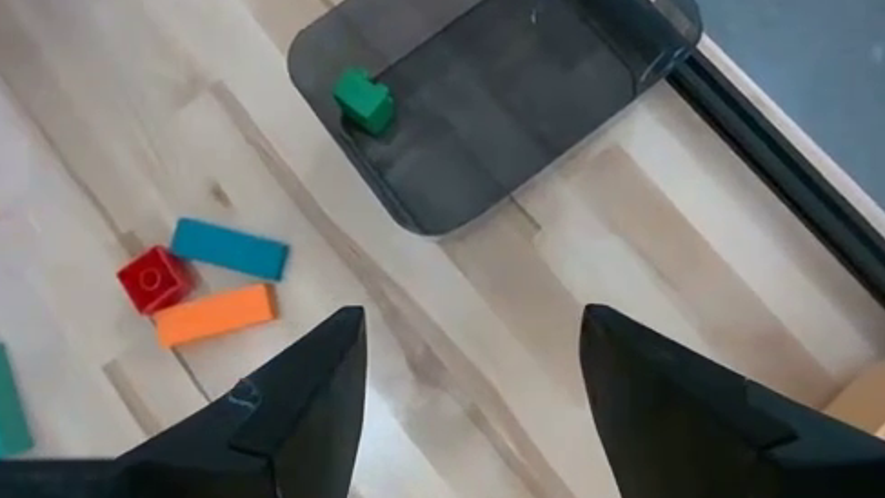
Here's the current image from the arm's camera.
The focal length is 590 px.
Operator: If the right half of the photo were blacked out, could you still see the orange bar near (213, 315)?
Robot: yes
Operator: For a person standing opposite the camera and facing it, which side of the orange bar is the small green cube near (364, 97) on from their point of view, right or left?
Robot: left
